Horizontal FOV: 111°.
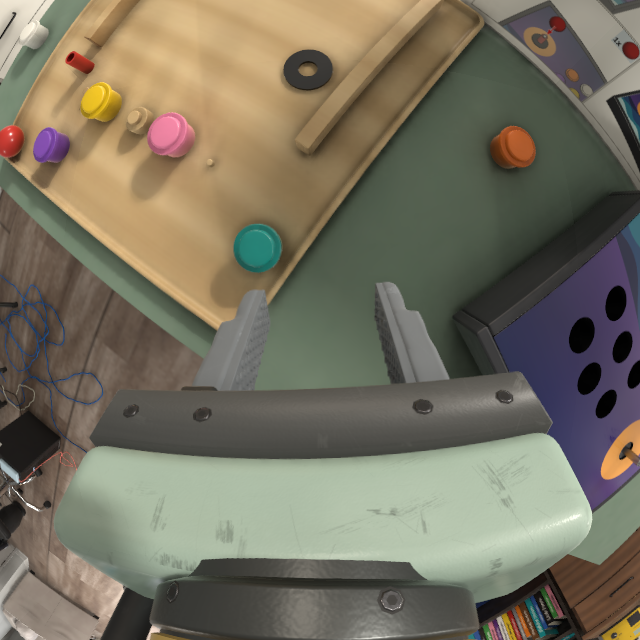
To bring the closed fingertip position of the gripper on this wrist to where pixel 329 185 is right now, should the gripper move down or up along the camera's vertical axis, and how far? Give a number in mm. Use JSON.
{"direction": "up", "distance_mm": 90}

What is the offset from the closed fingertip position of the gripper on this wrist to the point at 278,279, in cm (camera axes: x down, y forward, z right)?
(-2.2, 7.7, -3.1)

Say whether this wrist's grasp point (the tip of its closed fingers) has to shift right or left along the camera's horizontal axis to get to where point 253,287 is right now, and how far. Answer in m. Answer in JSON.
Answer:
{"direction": "left", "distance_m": 0.051}

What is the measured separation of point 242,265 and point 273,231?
0.104ft

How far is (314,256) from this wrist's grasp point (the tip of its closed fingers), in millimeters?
93

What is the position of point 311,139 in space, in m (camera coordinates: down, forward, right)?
(-0.121, 0.200, -0.006)

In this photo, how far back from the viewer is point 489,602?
131.2 cm

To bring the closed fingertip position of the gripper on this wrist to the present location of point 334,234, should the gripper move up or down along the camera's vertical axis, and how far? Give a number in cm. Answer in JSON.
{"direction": "up", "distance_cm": 5.6}

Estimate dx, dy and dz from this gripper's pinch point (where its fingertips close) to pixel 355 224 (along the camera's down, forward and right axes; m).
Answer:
(-0.063, 0.077, 0.026)

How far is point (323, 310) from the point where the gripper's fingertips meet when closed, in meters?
0.094

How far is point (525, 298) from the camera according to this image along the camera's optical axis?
7.73 inches

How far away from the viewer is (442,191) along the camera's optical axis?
231 millimetres

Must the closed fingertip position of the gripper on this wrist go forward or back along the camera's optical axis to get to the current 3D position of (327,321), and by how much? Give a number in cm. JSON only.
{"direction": "forward", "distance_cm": 9.6}

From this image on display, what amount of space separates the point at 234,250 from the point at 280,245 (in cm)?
3.2

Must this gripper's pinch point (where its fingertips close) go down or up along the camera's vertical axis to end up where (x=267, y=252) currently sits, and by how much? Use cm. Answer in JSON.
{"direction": "up", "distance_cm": 3.7}

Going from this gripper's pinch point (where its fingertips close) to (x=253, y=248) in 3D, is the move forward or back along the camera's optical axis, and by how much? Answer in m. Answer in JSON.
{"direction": "forward", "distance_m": 0.050}

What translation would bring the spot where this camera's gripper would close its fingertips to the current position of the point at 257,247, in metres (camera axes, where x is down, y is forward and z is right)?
(-0.040, 0.050, -0.042)

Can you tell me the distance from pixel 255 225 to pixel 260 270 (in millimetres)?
31

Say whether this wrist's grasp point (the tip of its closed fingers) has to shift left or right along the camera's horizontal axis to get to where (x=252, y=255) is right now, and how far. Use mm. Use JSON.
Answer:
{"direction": "left", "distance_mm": 45}

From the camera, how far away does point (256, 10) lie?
18.9cm
